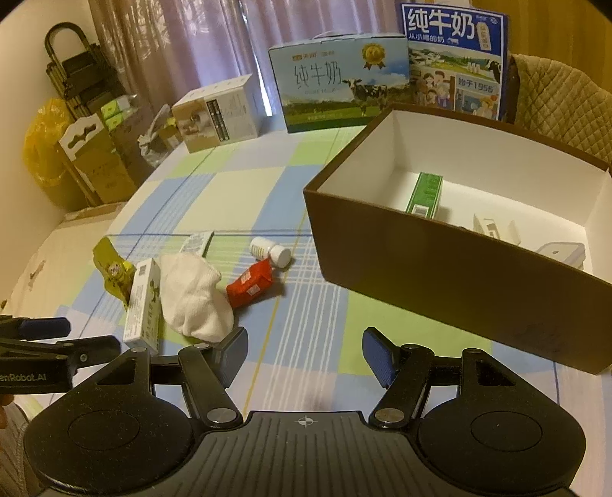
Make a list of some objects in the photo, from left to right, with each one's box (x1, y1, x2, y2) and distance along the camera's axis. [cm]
- yellow snack packet: [93, 237, 135, 310], 29.6 cm
- green small box: [105, 112, 125, 132], 113.3 cm
- brown open box: [109, 104, 154, 187], 99.8 cm
- white rectangular box: [123, 258, 161, 355], 28.2 cm
- white cloth: [160, 253, 234, 342], 26.4 cm
- white cardboard box: [172, 74, 266, 153], 55.5 cm
- red snack packet: [226, 258, 273, 309], 29.9 cm
- white pill bottle: [249, 237, 291, 269], 33.6 cm
- blue milk box: [269, 34, 410, 133], 48.7 cm
- brown open box: [304, 104, 612, 374], 15.3 cm
- green small box: [406, 172, 443, 219], 28.8 cm

